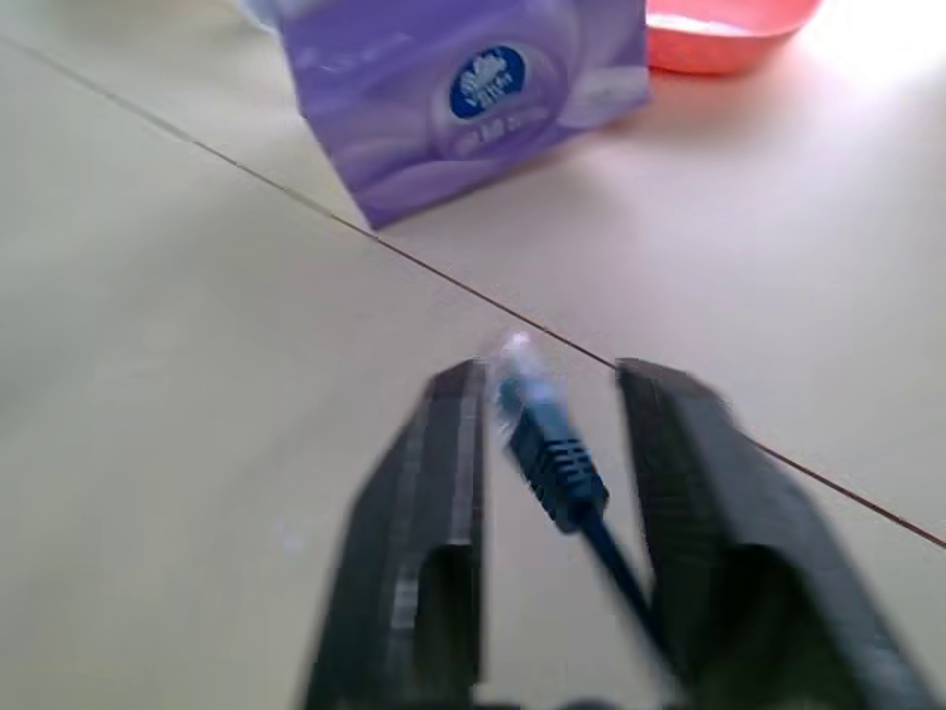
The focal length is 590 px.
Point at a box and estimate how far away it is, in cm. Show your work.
Pixel: (429, 95)
Edge pixels: (309, 124), (644, 42)
Apparent size = sqrt((644 - 309)^2 + (124 - 42)^2) = 345 px
Real size ≈ 13.4 cm
Depth = focal length * real size / apparent size = 590 * 13.4 / 345 = 22.9 cm
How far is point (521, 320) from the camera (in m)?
0.212
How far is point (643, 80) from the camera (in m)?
0.238
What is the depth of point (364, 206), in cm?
23.9
